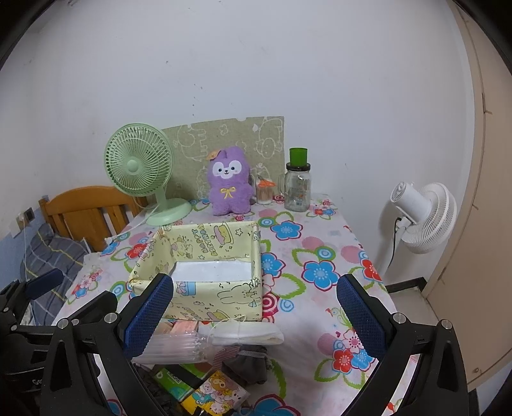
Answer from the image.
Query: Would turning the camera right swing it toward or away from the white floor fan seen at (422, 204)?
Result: toward
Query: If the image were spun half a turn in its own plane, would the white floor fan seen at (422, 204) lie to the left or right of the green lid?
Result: left
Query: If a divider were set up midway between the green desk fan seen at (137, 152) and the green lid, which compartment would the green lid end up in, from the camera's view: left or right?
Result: right
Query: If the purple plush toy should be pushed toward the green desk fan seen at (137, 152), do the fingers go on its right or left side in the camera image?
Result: right
